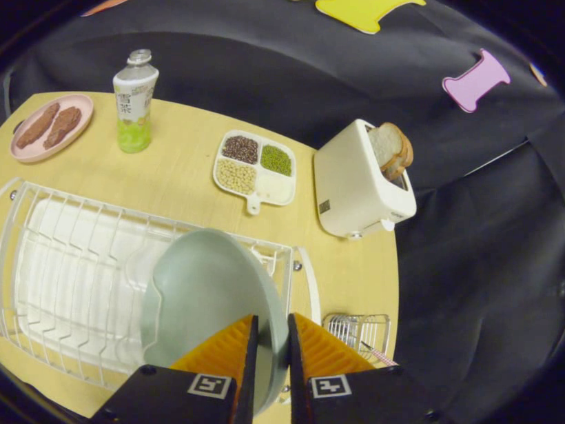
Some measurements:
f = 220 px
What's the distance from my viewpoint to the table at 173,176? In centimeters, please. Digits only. 34.5
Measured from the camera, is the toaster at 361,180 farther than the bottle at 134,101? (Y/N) Y.
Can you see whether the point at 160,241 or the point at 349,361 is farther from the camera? point at 160,241
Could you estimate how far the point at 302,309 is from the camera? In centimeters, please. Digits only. 36.0
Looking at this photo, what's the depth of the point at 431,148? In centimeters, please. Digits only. 59.5
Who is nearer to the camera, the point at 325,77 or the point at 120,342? point at 120,342
